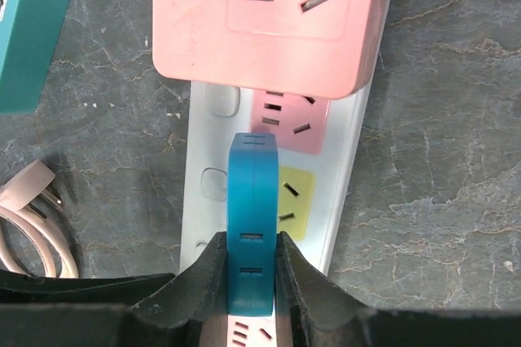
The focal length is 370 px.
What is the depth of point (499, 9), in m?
0.148
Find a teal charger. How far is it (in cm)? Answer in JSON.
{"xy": [3, 22], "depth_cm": 20.1}
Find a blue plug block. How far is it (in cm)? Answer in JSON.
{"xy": [254, 153], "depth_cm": 12.4}
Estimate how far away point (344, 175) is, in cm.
16.0
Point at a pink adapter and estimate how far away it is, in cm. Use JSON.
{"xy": [287, 41], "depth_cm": 9.5}
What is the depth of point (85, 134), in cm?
24.3
